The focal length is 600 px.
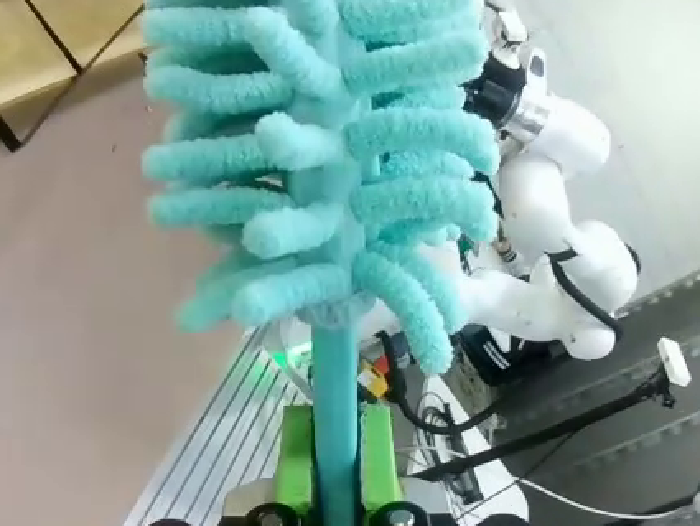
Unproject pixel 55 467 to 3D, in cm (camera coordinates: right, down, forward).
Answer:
(-31.1, 21.4, 55.2)

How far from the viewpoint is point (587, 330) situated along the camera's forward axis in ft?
3.422

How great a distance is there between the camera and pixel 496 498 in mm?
1438

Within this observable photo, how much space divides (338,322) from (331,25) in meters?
0.055

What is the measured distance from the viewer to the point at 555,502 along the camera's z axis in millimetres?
3013

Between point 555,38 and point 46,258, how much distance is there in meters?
3.443

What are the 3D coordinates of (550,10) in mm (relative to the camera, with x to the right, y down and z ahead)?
(1226, -1538, 3285)

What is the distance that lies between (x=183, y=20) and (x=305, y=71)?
0.077ft

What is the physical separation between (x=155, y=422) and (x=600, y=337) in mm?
795

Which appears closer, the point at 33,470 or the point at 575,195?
the point at 33,470

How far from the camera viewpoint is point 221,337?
0.876 meters

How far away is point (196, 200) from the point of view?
10.2cm

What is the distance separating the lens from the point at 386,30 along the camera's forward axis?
100 mm

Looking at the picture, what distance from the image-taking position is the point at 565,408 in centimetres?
361.1

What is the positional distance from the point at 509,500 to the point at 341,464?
1.566m

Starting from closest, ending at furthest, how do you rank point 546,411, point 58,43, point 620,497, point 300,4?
1. point 300,4
2. point 58,43
3. point 620,497
4. point 546,411

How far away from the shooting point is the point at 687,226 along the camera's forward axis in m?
3.695

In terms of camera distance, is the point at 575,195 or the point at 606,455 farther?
the point at 575,195

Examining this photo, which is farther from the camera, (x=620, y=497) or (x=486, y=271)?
(x=620, y=497)

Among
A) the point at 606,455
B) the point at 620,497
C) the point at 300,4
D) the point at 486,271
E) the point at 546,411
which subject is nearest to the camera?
the point at 300,4

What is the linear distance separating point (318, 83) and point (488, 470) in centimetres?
153.2

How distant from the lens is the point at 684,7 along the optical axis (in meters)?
3.001

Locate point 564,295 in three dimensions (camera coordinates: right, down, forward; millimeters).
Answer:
(389, 57, 1038)
